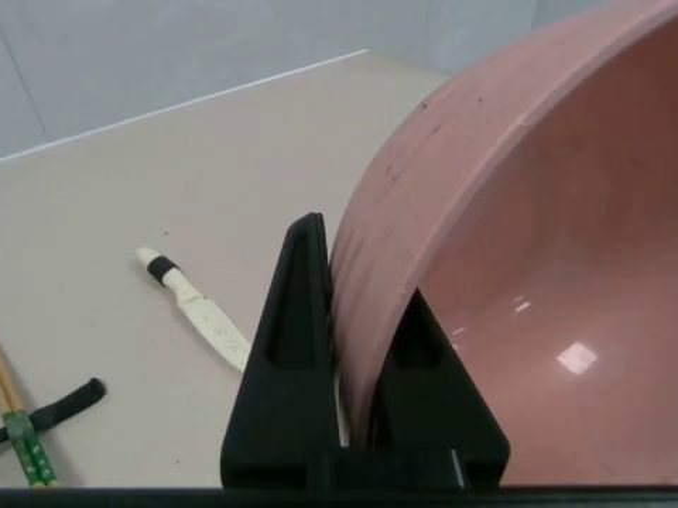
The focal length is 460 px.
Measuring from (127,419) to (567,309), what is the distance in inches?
12.00

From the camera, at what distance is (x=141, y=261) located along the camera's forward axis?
468mm

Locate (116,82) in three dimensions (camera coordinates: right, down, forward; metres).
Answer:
(-0.344, -0.266, 0.691)

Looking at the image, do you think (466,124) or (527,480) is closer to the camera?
(466,124)

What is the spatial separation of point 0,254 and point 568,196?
577 mm

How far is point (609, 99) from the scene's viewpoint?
0.126m

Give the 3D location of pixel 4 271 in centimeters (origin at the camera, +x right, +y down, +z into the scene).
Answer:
(-36.4, 1.9, 47.5)

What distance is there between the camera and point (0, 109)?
1.989ft

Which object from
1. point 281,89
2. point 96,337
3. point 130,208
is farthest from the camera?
point 281,89

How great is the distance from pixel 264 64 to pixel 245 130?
207mm

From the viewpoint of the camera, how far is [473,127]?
74 mm

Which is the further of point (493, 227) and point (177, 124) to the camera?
point (177, 124)

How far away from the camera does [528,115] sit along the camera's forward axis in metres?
0.067

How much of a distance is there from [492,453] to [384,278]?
0.096 ft

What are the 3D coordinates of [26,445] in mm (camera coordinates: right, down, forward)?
(-204, 125, 284)

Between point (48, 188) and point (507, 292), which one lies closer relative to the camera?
point (507, 292)

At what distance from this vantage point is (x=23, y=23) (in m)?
0.580

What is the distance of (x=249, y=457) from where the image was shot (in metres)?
0.063

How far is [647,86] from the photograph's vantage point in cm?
12.2

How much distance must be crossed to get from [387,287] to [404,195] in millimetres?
17

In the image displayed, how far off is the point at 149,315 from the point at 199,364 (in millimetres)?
86

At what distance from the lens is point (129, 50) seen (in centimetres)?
68.2

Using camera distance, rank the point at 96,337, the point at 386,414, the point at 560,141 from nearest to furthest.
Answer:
the point at 386,414, the point at 560,141, the point at 96,337
